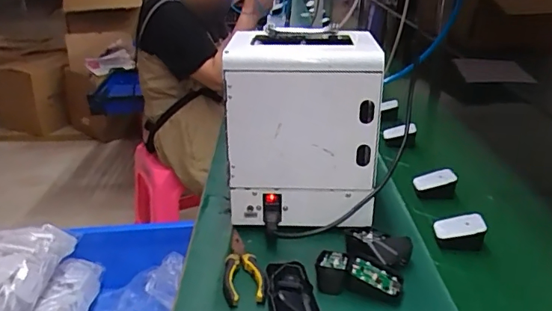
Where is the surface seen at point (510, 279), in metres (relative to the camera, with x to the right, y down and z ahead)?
(0.334, 0.176, 0.692)

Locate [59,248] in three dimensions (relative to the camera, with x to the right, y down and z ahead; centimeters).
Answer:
(-39.1, 16.8, 87.9)

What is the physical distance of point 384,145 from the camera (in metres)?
1.056

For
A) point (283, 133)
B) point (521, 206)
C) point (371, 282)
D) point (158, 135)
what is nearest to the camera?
point (371, 282)

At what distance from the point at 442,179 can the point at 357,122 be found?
0.872 ft

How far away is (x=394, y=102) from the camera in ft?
3.913

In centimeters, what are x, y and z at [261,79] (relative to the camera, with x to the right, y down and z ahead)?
(-1.9, -10.0, 64.0)

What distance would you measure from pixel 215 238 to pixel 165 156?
2.957 ft

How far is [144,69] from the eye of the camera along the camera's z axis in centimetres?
144.9

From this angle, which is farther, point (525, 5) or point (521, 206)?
point (525, 5)

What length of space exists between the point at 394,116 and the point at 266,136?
24.38 inches

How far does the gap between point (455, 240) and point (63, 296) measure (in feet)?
2.231

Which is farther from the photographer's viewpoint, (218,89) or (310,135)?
(218,89)

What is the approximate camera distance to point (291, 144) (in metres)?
0.672

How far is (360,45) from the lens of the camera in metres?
0.664

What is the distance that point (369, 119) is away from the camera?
0.663 metres

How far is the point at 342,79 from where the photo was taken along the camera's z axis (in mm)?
627

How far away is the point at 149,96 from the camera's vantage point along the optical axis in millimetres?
1504

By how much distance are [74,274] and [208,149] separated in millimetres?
661

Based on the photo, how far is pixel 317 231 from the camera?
714 millimetres

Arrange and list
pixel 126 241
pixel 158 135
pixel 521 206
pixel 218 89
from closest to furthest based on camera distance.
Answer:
pixel 521 206 → pixel 126 241 → pixel 218 89 → pixel 158 135

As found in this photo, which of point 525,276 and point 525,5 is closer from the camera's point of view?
point 525,276

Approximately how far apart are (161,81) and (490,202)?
0.975m
